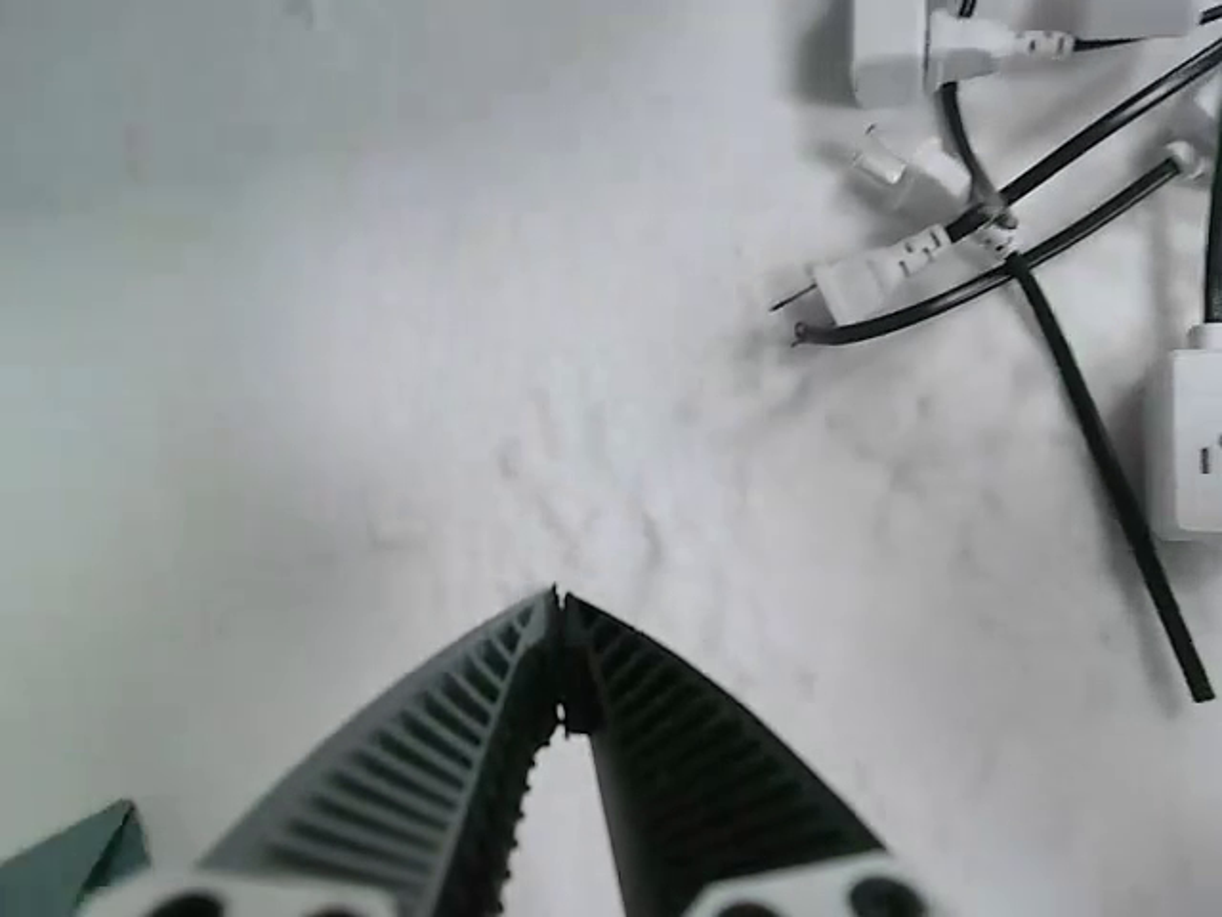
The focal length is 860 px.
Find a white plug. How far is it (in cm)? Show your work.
Position in the image: (1186, 390)
Edge pixels: (1183, 350), (1183, 539)
Apparent size = 539 - 350 = 189 px
True size: about 4.9 cm
Distance = focal length * true size / apparent size = 860 * 4.9 / 189 = 22.3 cm
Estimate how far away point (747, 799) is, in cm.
9.1
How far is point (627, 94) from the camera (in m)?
0.287
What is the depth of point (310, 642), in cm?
28.1
